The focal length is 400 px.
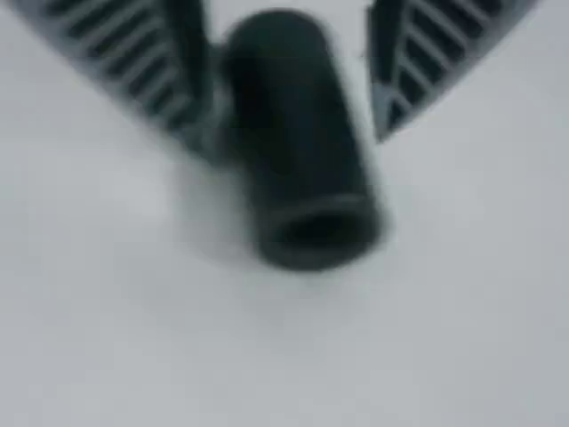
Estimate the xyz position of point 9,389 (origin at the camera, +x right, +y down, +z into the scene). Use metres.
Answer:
(-0.154, 0.095, 0.215)

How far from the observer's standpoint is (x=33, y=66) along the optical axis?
0.137 metres

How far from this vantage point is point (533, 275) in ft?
0.411

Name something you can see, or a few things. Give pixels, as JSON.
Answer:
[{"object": "black sleeve", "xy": [303, 170]}]

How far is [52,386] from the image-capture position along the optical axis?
0.214 metres

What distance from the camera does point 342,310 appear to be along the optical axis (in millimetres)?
150

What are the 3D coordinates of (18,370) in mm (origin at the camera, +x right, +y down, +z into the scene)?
(-148, 84, 214)

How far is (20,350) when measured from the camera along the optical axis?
21.4 cm

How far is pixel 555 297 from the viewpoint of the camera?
0.126 metres

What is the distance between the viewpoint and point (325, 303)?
0.151 metres

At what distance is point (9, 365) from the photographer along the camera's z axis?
214 millimetres
